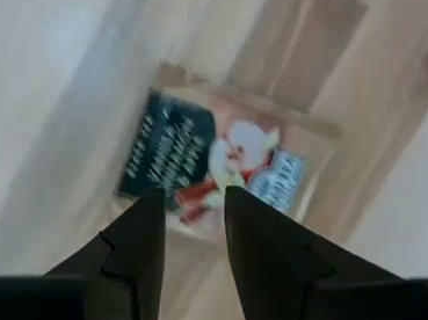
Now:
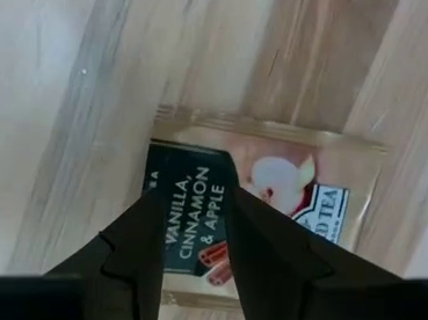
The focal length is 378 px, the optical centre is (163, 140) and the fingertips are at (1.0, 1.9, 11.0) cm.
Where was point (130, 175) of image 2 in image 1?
[130, 118]
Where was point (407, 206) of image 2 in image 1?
[355, 183]
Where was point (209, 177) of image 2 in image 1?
[192, 130]
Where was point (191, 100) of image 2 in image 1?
[188, 63]
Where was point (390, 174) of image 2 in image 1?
[342, 153]
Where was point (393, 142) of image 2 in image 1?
[349, 127]
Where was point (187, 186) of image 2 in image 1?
[173, 133]
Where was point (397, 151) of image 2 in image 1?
[350, 135]
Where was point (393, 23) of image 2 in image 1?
[359, 32]
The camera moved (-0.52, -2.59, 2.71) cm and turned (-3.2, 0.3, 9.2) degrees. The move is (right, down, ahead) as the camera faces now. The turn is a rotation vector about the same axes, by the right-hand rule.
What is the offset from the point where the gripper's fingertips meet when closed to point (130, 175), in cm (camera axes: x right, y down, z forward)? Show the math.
In image 1: (130, 118)
Lens distortion: small
Without the rotation = (130, 118) rotated by (3.2, -0.3, -9.2) degrees = (123, 103)
Disparity in y = 103 - 175 = -72 px
Pixels from centre = 103 - 140 = -37 px
Depth = (focal length * move down - pixels from centre * move ahead) / disparity = (378 * (-2.59) - (-37) * 2.71) / (-72) = (-979.02 - (-100.27)) / (-72) = -878.75 / (-72) = 12.2 cm
Right of the camera = (x - centre x) * depth / focal length = (130 - 163) * 12.2 / 378 = -1.1 cm
Down from the camera = (y - centre y) * depth / focal length = (175 - 140) * 12.2 / 378 = 1.1 cm
Offset = (right, down, depth) - fingertips = (-1.1, 1.1, 12.2) - (1.0, 1.9, 11.0) = (-2.1, -0.8, 1.2) cm
Between the fingers? maybe
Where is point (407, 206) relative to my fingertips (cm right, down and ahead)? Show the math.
In image 1: (355, 183)
Lens distortion: small
Without the rotation = (355, 183) rotated by (3.2, -0.3, -9.2) degrees = (355, 131)
Disparity in y = 131 - 206 = -75 px
Pixels from centre = 131 - 140 = -9 px
Depth = (focal length * move down - pixels from centre * move ahead) / disparity = (378 * (-2.59) - (-9) * 2.71) / (-75) = (-979.02 - (-24.39)) / (-75) = -954.63 / (-75) = 12.7 cm
Right of the camera = (x - centre x) * depth / focal length = (407 - 163) * 12.7 / 378 = 8.2 cm
Down from the camera = (y - centre y) * depth / focal length = (206 - 140) * 12.7 / 378 = 2.2 cm
Offset = (right, down, depth) - fingertips = (8.2, 2.2, 12.7) - (1.0, 1.9, 11.0) = (7.2, 0.3, 1.7) cm
Between the fingers? no
